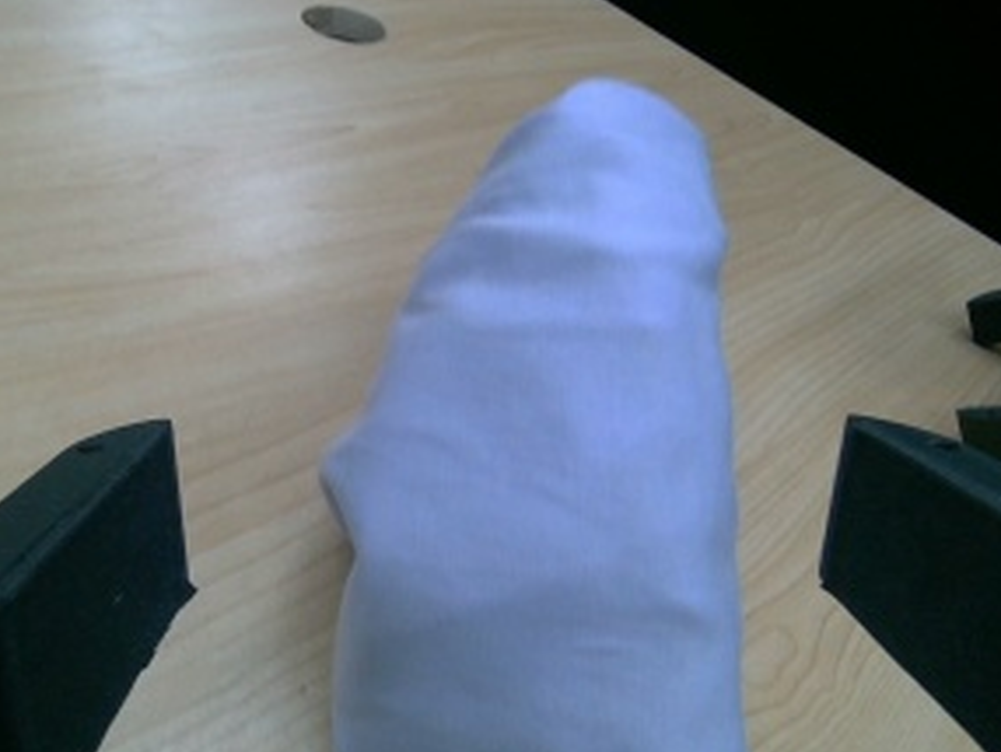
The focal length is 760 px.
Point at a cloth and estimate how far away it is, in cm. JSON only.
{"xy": [575, 463], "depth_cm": 13.6}
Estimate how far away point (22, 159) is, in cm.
28.4
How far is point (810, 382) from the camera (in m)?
0.302
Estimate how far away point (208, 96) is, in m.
0.347
